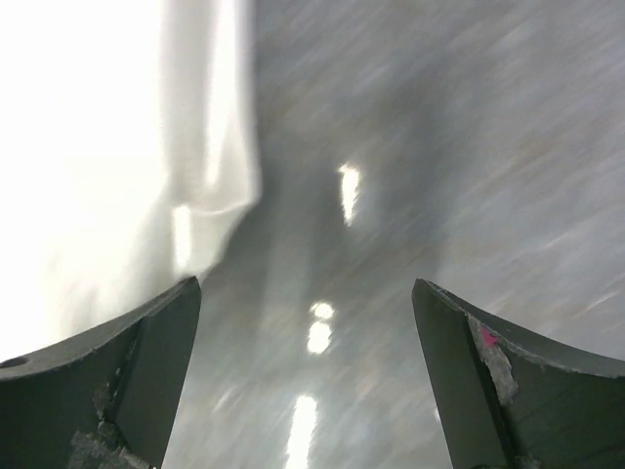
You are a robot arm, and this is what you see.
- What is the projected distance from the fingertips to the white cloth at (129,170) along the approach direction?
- 32 mm.
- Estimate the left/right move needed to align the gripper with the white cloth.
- 67 mm to the left.
